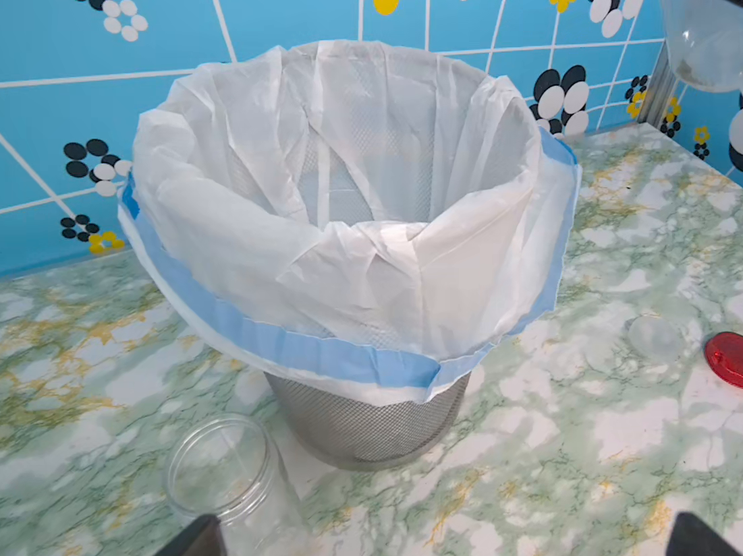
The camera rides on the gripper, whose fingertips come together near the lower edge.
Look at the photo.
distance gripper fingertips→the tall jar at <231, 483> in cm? 17.3
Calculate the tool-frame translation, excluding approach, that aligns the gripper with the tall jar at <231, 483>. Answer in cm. left 10.4; down 9.9
